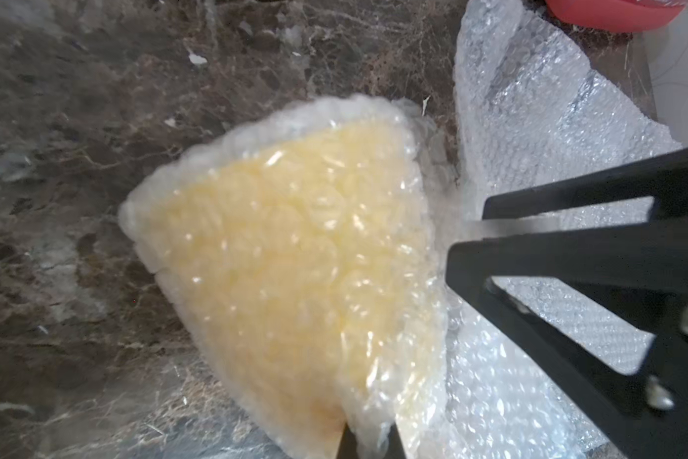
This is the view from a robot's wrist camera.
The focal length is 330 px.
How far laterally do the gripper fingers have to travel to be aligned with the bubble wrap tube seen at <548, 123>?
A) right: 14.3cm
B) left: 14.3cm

A

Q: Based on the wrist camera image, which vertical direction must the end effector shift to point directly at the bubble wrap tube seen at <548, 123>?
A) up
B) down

A

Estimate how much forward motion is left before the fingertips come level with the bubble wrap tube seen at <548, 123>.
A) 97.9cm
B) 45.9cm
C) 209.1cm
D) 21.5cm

D

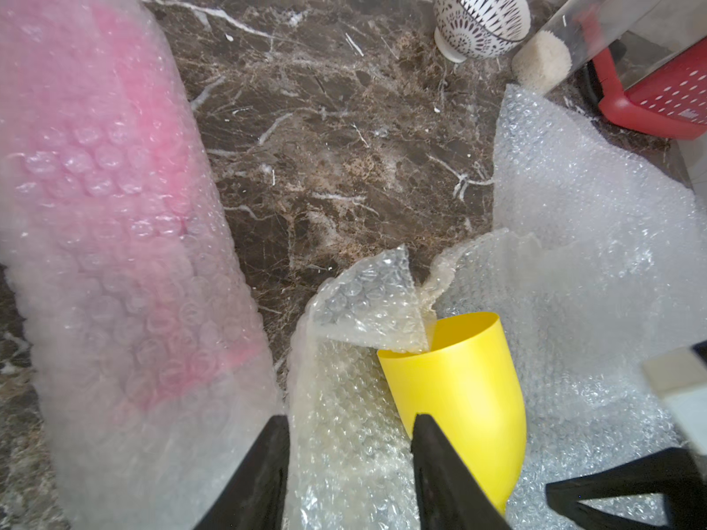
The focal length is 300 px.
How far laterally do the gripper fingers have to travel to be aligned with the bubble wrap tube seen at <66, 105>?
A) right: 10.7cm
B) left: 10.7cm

B

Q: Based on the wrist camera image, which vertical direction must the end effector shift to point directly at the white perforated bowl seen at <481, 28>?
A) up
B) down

A

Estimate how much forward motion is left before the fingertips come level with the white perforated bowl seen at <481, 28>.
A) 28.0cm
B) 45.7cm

A

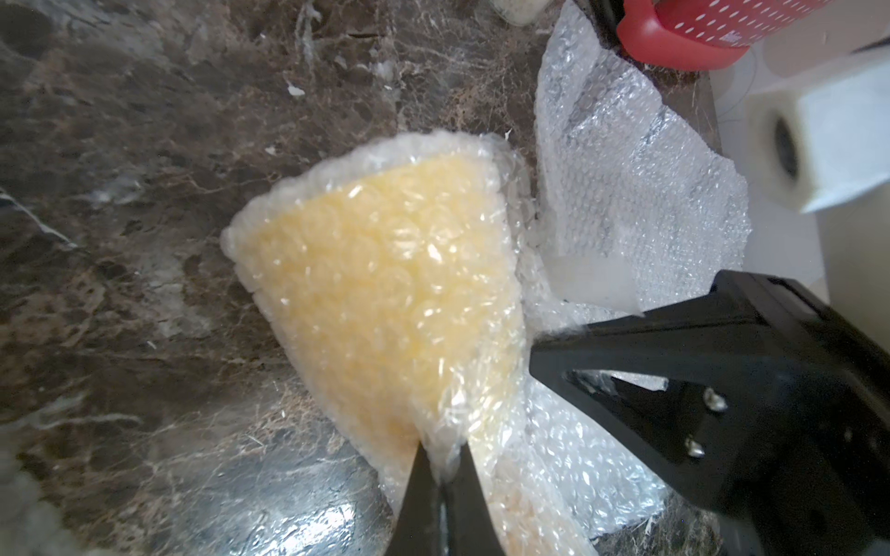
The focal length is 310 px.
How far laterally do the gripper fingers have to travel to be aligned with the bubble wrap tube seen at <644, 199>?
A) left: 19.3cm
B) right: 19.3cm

B

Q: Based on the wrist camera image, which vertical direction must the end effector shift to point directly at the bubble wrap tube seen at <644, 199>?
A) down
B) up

B

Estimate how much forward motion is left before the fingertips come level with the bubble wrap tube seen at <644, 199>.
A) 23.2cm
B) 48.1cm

A

